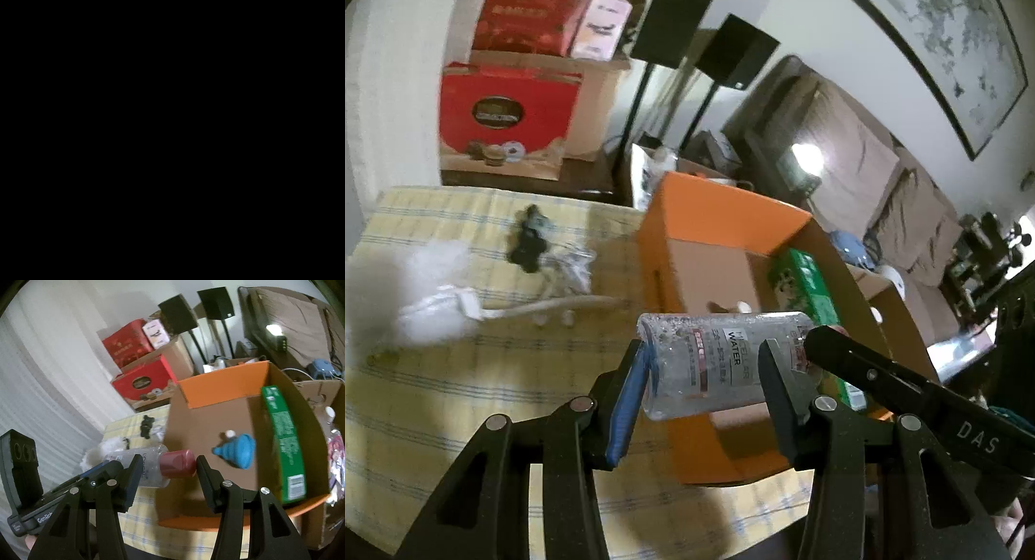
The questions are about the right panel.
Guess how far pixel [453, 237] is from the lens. 23.9 cm
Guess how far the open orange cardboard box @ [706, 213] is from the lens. 35.9 cm
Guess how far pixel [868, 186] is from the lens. 98.2 cm
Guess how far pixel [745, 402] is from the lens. 12.2 cm
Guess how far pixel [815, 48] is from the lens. 79.4 cm
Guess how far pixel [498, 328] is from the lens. 21.8 cm
